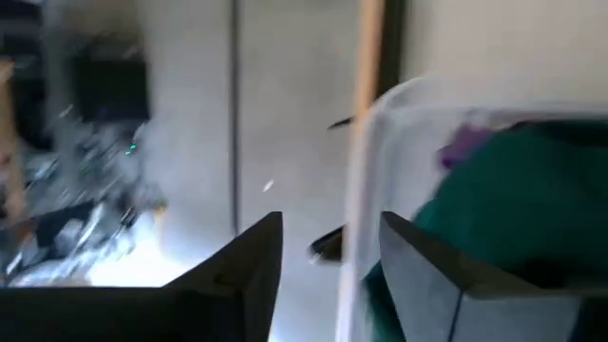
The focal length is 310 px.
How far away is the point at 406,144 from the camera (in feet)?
0.876

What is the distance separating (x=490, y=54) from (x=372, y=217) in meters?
0.159

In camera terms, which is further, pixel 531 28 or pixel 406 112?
pixel 406 112

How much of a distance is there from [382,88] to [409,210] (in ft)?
0.360

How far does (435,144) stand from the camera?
0.251m

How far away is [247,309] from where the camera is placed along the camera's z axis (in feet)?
0.201

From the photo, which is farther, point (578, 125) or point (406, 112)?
point (406, 112)

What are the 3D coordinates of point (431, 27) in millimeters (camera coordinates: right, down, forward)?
(98, -115, 239)

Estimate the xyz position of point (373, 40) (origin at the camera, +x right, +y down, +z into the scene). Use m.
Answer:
(0.057, -0.113, 0.259)

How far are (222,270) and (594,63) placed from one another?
24.4 centimetres

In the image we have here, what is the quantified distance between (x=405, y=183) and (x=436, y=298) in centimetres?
21.3

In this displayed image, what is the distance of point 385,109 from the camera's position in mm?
267

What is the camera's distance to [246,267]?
6.6 centimetres

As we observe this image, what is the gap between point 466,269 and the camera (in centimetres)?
6.6

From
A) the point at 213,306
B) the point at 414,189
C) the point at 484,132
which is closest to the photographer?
the point at 213,306

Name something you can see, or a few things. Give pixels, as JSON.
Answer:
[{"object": "dark green towel", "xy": [494, 199]}]

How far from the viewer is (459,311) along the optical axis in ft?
0.202

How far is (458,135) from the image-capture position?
0.785ft
